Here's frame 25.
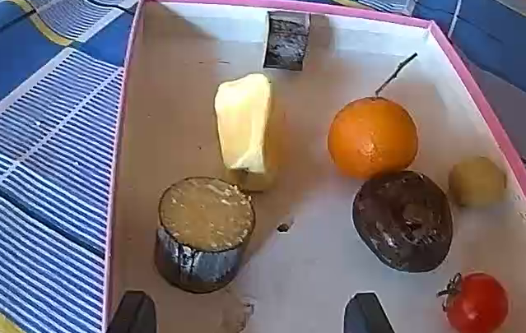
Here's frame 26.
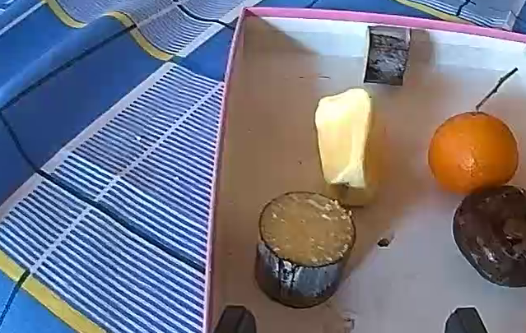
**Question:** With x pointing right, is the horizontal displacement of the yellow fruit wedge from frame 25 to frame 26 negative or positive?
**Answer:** Positive

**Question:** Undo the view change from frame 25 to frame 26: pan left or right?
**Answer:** Right

